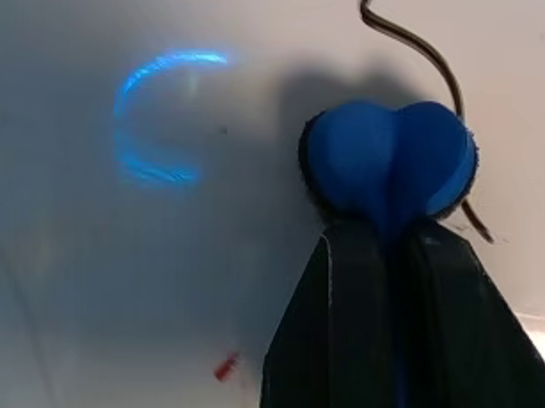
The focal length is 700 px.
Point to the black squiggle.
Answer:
[394,29]

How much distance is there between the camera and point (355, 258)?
0.10 metres

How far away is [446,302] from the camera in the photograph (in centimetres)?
9.2

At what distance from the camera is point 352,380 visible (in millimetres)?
83

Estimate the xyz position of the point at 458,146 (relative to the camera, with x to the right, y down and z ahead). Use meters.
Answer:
(0.032, -0.010, 0.117)

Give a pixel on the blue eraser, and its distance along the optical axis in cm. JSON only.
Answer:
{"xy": [387, 160], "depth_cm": 12.0}

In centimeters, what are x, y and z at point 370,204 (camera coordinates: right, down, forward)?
(1.7, 0.0, 11.9)

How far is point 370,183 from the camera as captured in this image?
0.12 metres

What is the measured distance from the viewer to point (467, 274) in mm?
97

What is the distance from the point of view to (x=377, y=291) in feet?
0.31

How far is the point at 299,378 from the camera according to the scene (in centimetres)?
8.5

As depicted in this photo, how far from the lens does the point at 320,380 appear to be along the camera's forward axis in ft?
0.28
